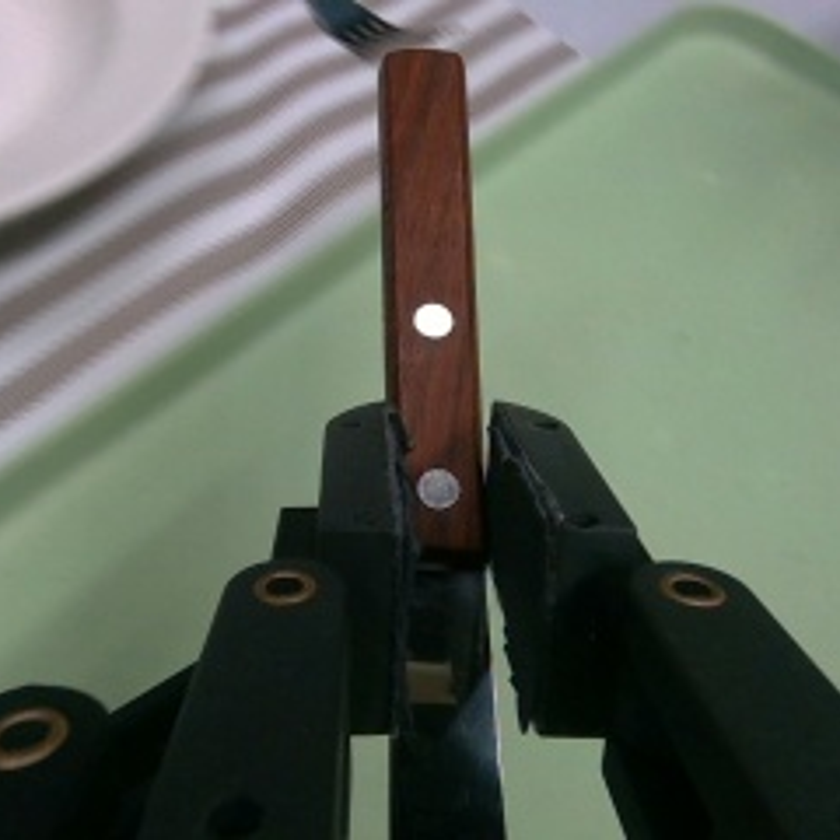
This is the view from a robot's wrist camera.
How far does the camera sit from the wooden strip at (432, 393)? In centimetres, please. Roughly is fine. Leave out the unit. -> 10
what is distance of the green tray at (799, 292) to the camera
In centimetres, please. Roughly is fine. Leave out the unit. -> 25
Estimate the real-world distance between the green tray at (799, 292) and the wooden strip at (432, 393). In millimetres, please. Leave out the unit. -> 209
